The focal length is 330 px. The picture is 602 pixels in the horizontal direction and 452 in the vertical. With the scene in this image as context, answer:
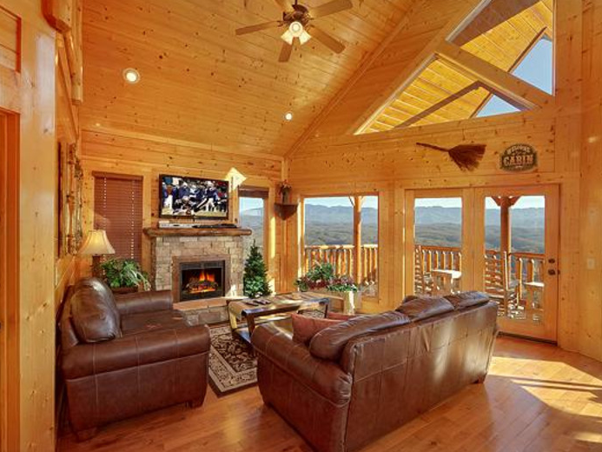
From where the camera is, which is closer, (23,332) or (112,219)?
(23,332)

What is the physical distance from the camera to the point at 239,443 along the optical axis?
227cm

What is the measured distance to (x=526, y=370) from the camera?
3.55 meters

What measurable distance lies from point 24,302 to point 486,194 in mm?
5265

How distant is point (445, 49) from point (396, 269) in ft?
11.5

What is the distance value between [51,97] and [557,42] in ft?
18.4

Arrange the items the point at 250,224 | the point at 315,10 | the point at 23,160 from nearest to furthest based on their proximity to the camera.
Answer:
the point at 23,160 → the point at 315,10 → the point at 250,224

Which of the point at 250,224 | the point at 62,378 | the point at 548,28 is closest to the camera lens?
the point at 62,378

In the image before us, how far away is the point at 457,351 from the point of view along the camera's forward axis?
269 centimetres

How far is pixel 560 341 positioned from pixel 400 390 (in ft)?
10.7

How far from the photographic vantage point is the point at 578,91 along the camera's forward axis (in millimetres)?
4186

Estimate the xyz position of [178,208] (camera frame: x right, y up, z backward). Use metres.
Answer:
(-2.08, 0.30, -5.50)

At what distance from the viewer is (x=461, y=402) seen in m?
2.86

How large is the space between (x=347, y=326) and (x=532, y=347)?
3.50 m

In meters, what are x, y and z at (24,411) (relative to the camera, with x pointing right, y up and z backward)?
(-1.57, -1.05, -1.81)

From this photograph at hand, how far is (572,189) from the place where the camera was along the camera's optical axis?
423cm

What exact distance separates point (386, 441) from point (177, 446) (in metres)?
1.45

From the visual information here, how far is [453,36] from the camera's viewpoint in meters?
5.12

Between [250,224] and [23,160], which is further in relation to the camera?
[250,224]

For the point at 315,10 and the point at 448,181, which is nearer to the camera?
the point at 315,10

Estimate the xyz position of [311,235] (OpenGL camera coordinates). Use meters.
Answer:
(0.20, -0.19, -6.80)

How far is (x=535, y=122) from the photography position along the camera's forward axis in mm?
4482

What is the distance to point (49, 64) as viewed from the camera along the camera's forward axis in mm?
1943
